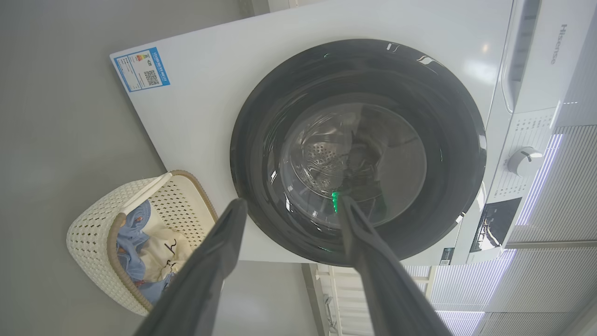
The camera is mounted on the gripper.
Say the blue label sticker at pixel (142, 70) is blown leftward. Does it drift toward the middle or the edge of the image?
the edge
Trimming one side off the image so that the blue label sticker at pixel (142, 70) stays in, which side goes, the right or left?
right
